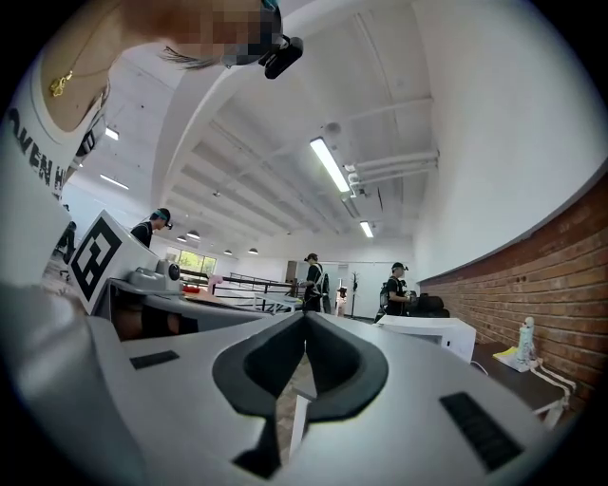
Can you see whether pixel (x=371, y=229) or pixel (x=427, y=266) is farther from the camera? Pixel (x=371, y=229).
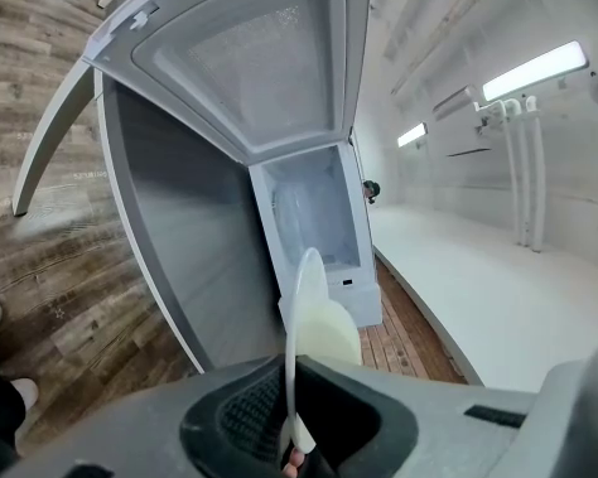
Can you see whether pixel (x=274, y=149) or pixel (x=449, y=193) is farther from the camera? Pixel (x=449, y=193).
